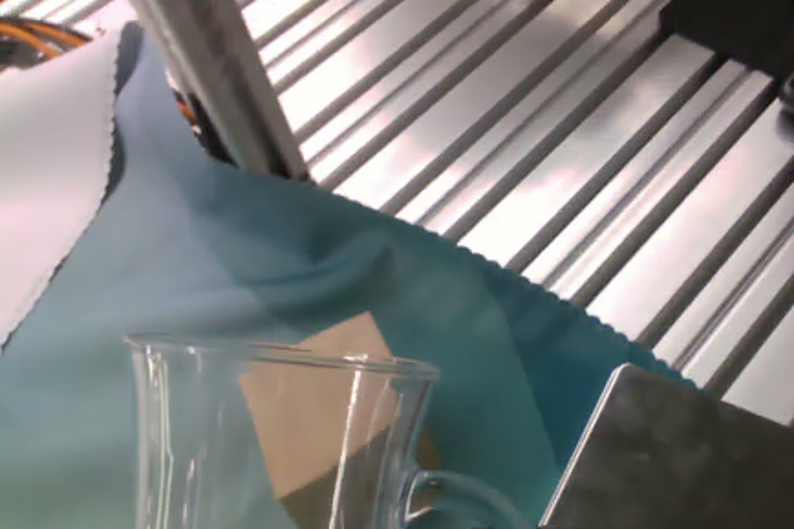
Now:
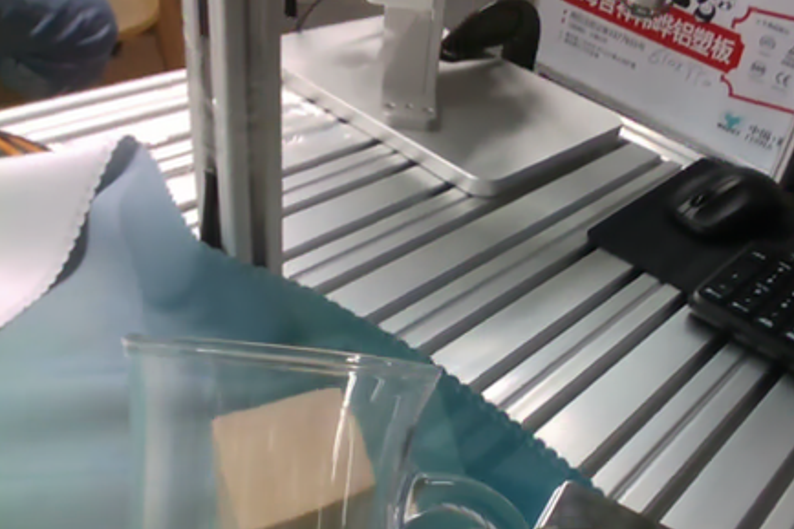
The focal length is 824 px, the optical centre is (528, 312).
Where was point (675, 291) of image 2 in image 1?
[767, 80]
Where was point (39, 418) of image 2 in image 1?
[116, 352]
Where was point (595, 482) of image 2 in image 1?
[658, 353]
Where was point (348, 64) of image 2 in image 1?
out of view
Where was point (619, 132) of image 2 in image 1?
out of view
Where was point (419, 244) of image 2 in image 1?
[464, 72]
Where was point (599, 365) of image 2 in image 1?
[669, 199]
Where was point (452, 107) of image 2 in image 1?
out of view
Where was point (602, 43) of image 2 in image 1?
out of view
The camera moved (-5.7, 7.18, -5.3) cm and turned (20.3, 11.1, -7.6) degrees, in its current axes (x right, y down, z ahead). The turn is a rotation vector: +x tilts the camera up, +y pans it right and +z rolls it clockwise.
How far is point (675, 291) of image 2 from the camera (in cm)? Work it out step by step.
Same point in image 1: (767, 80)
Lens distortion: small
With the camera's turn undone = (767, 80) rotated by (-20.3, -11.1, 7.6) degrees = (603, 402)
Parallax in y = 402 - 291 = 111 px
Pixels from centre = 402 - 312 = 90 px
Depth = (focal length · move down - pixels from centre · move ahead) / parallax = (824 · 7.18 - 90 · (-5.3)) / 111 = (5916.32 - (-477)) / 111 = 6393.32 / 111 = 57.6 cm
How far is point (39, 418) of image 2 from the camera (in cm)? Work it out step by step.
Same point in image 1: (116, 352)
Lens distortion: small
With the camera's turn undone = (116, 352) rotated by (-20.3, -11.1, 7.6) degrees = (-178, 608)
Parallax in x = -178 - 39 = -217 px
Pixels from centre = -178 - 528 = -706 px
Depth = (focal length · move right - pixels from centre · move ahead) / parallax = (824 · (-5.7) - (-706) · (-5.3)) / (-217) = (-4696.8 - 3741.8) / (-217) = -8438.6 / (-217) = 38.9 cm
